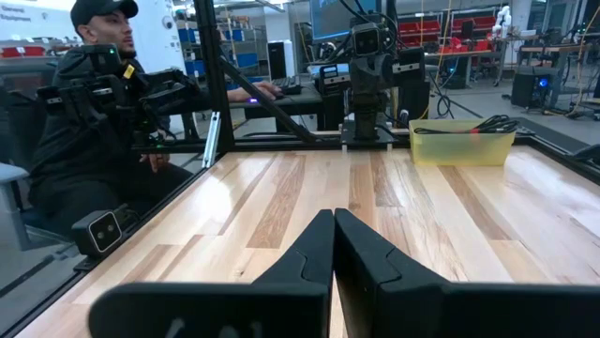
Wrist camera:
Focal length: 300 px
Prompt: closer one? the table at column 253, row 202 / the surface at column 448, row 245
Options: the surface at column 448, row 245 | the table at column 253, row 202
Response: the surface at column 448, row 245

Prompt: Estimate depth: the surface at column 323, row 251.
Options: 0.073 m | 0.112 m
Response: 0.073 m

Prompt: The surface at column 441, row 241 is how far from the camera?
Options: 0.197 m | 0.387 m
Response: 0.387 m

